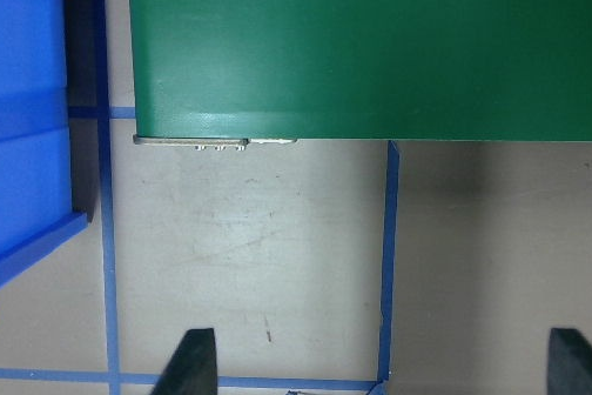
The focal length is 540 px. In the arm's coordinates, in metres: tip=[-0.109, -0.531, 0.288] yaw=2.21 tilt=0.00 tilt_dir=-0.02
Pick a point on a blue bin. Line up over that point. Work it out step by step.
Blue bin: at (19, 214)
Where the gripper would land: (363, 171)
Offset right in the picture: about -0.242 m
Offset up in the picture: about -0.013 m
Picture right, in the arm's axes = (cos(yaw), sin(yaw)) = (cos(2.21), sin(2.21)) = (-0.597, 0.803)
Picture up, in the arm's axes = (-sin(yaw), cos(yaw)) = (-0.803, -0.597)
Move = offset right * picture right + offset up * picture up = -0.242 * (-0.597, 0.803) + (-0.013) * (-0.803, -0.597) = (0.155, -0.187) m
New position = tip + move = (-0.109, -0.531) + (0.155, -0.187) = (0.046, -0.718) m
Length of the move = sqrt(0.155^2 + (-0.187)^2) = 0.243 m
Lined up before the move (within 0.02 m)? 0.243 >= 0.02, so no
